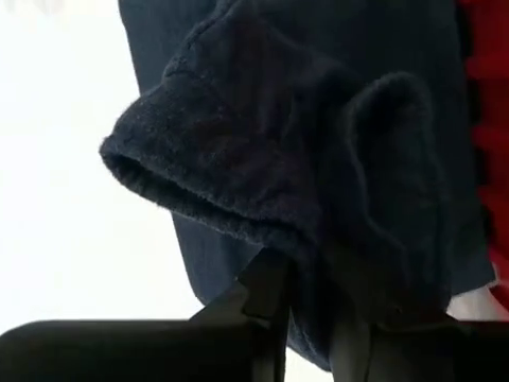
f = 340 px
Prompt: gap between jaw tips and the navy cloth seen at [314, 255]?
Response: The fingertips are 0.6 inches from the navy cloth seen at [314, 255].

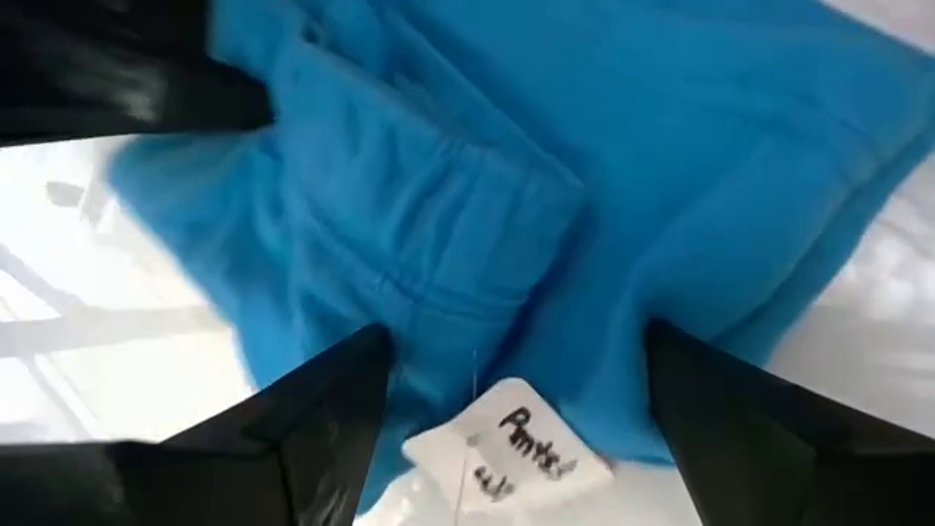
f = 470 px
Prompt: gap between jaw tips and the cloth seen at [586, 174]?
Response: The fingertips are 1.9 inches from the cloth seen at [586, 174].

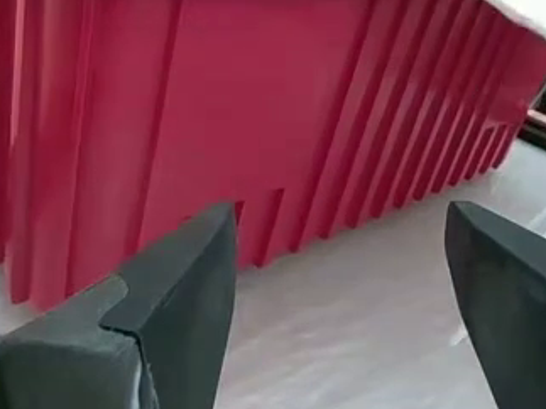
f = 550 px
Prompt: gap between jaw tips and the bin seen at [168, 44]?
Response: The fingertips are 4.8 inches from the bin seen at [168, 44].

